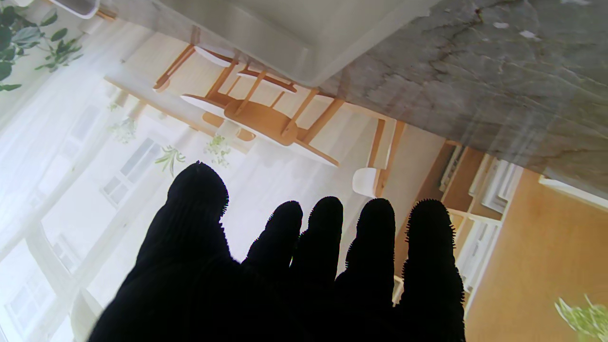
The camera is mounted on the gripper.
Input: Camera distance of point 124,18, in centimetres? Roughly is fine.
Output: 73
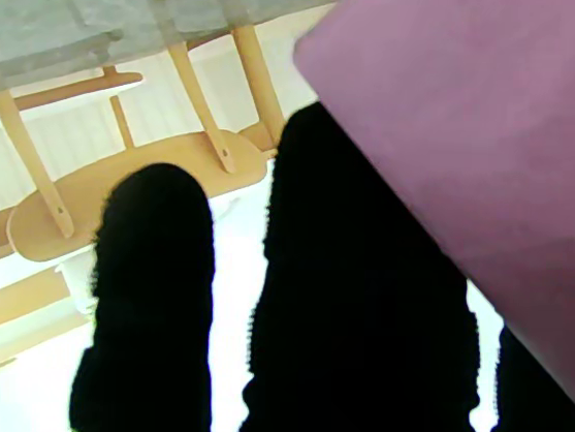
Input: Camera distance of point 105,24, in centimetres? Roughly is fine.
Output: 38
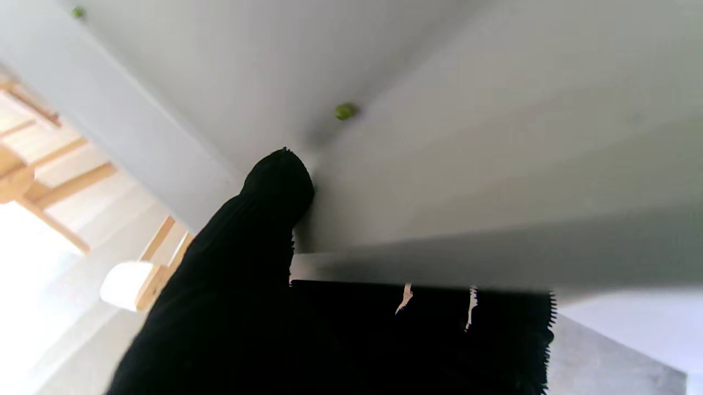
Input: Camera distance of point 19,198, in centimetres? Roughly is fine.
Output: 30
